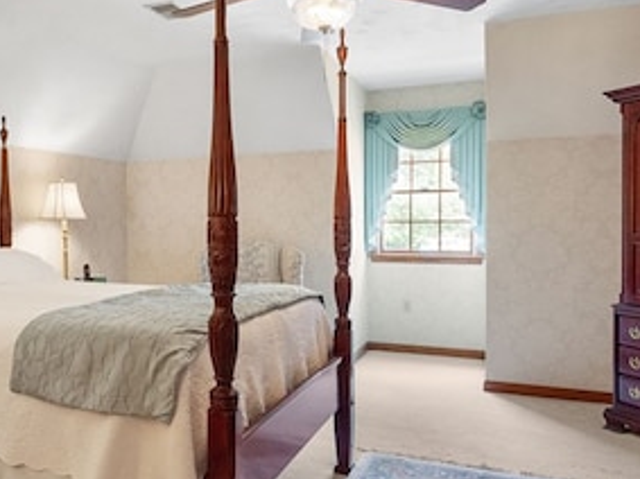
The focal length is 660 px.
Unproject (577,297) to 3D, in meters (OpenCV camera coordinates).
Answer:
(1.71, 0.38, 5.12)

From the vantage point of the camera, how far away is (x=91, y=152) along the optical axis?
18.3 ft

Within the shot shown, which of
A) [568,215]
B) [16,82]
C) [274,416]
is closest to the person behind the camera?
[274,416]

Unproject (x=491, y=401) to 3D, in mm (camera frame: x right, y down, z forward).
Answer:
(1123, 1110, 5028)

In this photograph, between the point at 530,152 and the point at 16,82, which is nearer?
the point at 16,82

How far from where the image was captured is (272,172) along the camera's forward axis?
6099 millimetres

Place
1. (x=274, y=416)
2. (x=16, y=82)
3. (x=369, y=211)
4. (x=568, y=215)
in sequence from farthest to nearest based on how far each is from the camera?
1. (x=369, y=211)
2. (x=568, y=215)
3. (x=16, y=82)
4. (x=274, y=416)

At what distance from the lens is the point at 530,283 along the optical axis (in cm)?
518

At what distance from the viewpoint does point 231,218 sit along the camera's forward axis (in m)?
2.01

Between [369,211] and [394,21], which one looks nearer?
[394,21]

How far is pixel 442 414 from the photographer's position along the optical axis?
4.64 meters

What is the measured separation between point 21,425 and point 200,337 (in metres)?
0.73

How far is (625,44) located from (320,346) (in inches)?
125

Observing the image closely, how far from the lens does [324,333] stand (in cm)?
341

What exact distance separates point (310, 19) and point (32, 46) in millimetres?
2297

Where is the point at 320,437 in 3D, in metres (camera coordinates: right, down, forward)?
(-0.04, 1.16, 4.03)

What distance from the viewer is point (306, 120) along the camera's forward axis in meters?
5.74

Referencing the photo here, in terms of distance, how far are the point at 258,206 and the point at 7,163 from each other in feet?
8.00

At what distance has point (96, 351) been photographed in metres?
2.09

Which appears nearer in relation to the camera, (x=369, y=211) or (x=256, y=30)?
(x=256, y=30)

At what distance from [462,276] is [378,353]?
1.06 m

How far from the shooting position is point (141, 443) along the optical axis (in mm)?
2031

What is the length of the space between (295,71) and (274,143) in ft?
2.78
